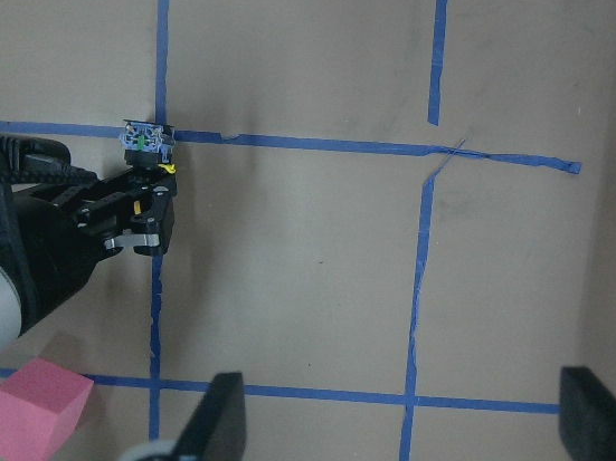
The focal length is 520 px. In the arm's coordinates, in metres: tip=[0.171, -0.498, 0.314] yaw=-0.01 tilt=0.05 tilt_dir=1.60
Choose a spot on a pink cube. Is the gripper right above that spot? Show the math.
Pink cube: pixel (43, 396)
Going straight down, the gripper lands at: (377, 237)
Offset right in the picture: about -0.293 m
Offset up in the picture: about -0.127 m
Picture right, in the arm's axes = (cos(yaw), sin(yaw)) = (cos(-0.01), sin(-0.01)) = (1.000, -0.010)
Picture up, in the arm's axes = (-sin(yaw), cos(yaw)) = (0.010, 1.000)
Move = offset right * picture right + offset up * picture up = -0.293 * (1.000, -0.010) + (-0.127) * (0.010, 1.000) = (-0.294, -0.124) m
Goal = tip + move = (0.171, -0.498) + (-0.294, -0.124) = (-0.123, -0.622) m
Length of the move = sqrt((-0.294)^2 + (-0.124)^2) = 0.319 m
Lined up (within 0.02 m)? 0.319 >= 0.02, so no
